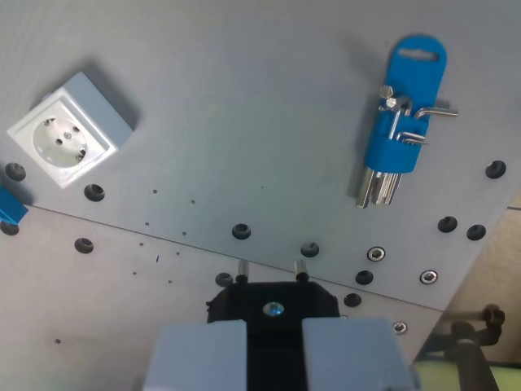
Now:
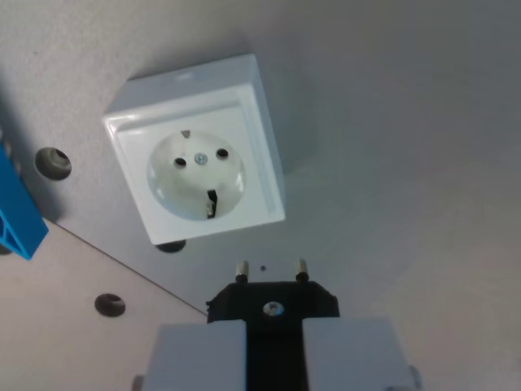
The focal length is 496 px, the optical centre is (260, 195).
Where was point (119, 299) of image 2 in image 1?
[89, 242]
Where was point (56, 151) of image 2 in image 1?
[17, 165]
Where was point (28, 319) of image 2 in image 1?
[45, 271]
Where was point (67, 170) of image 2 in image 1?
[25, 173]
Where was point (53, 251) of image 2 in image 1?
[38, 223]
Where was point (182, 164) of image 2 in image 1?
[60, 141]
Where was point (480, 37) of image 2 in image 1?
[190, 13]
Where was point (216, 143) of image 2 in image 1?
[70, 124]
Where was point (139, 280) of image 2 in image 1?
[91, 224]
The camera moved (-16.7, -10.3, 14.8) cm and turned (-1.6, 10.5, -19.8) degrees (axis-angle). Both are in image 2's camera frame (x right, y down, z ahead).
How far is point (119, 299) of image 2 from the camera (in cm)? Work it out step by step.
Match in image 1: (89, 242)
Lens distortion: small
Corrected for the turn = (89, 242) rotated by (1.6, -10.5, 19.8) degrees = (-23, 149)
Disparity in y = 149 - 299 = -150 px
Pixels from centre = 149 - 195 = -46 px
Depth = (focal length × move down - pixels from centre × move ahead) / disparity = (496 × (-10.3) - (-46) × 14.8) / (-150) = (-5108.8 - (-680.8)) / (-150) = -4428 / (-150) = 29.5 cm
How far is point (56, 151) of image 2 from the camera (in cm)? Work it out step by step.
Match in image 1: (17, 165)
Lens distortion: small
Corrected for the turn = (17, 165) rotated by (1.6, -10.5, 19.8) degrees = (-77, 40)
Disparity in x = -77 - 56 = -133 px
Pixels from centre = -77 - 260 = -337 px
Depth = (focal length × move right - pixels from centre × move ahead) / disparity = (496 × (-16.7) - (-337) × 14.8) / (-133) = (-8283.2 - (-4987.6)) / (-133) = -3295.6 / (-133) = 24.8 cm
